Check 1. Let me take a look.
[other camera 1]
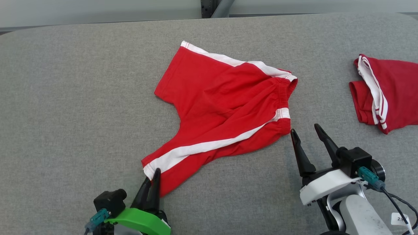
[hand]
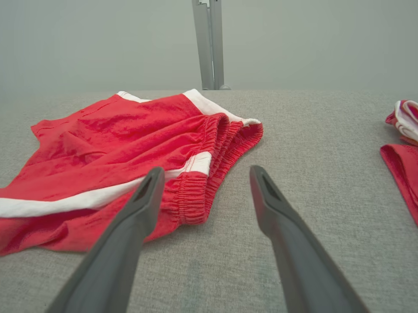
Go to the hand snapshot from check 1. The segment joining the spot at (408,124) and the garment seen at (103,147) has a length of 30.7 cm.
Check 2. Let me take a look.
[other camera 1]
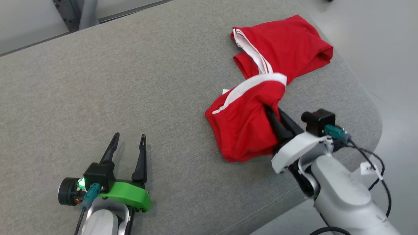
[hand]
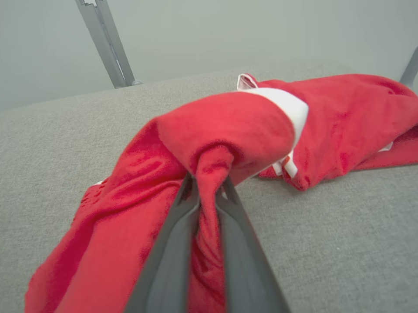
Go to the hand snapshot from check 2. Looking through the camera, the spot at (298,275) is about 15.1 cm away.
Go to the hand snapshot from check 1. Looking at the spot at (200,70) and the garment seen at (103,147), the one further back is the spot at (200,70).
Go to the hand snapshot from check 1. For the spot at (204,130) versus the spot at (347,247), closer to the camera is the spot at (347,247).
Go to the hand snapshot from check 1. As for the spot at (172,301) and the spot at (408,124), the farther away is the spot at (408,124).
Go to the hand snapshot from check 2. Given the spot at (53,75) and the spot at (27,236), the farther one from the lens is the spot at (53,75).
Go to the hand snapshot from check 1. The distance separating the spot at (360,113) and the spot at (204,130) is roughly 21.5 cm.
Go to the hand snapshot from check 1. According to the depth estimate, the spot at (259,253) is 15.4 cm from the camera.
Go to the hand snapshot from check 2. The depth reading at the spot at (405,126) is 20.0 cm.
